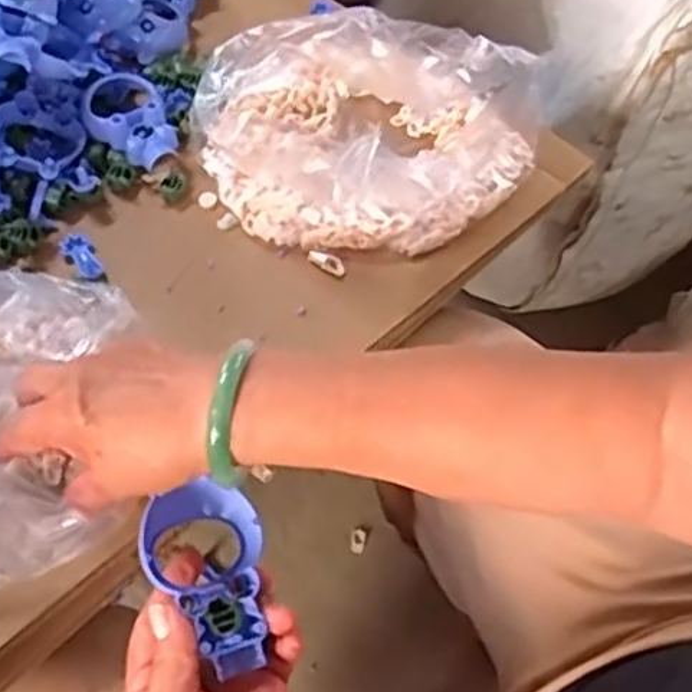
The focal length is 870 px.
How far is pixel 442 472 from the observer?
392 mm

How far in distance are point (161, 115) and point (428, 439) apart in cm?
32.9

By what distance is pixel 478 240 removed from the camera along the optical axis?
1.917ft

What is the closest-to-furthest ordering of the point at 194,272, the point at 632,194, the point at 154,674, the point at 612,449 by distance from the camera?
1. the point at 612,449
2. the point at 154,674
3. the point at 194,272
4. the point at 632,194

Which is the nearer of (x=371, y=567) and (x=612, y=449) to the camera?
(x=612, y=449)

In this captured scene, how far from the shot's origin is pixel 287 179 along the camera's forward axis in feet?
1.881

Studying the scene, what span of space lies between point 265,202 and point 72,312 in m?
0.146

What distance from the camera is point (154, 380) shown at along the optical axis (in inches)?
16.31

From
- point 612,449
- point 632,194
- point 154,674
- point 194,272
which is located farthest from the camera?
point 632,194

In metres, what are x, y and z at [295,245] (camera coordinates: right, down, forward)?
(-0.033, -0.066, 0.561)

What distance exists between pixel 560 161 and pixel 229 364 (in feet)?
1.126

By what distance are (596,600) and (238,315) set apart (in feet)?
0.837

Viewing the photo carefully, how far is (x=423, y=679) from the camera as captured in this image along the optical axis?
2.950 feet

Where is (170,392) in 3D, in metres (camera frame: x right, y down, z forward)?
(-0.083, 0.021, 0.408)

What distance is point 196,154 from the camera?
60.2 cm

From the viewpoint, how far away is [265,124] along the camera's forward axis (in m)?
0.607

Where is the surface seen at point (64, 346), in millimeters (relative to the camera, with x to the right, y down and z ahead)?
(-163, 0, 498)

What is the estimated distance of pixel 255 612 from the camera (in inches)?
17.26

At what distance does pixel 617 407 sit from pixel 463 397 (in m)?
0.063

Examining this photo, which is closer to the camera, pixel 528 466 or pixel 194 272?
pixel 528 466

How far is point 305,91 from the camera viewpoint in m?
0.635

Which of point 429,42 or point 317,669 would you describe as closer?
point 429,42

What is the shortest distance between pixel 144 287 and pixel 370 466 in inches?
8.39
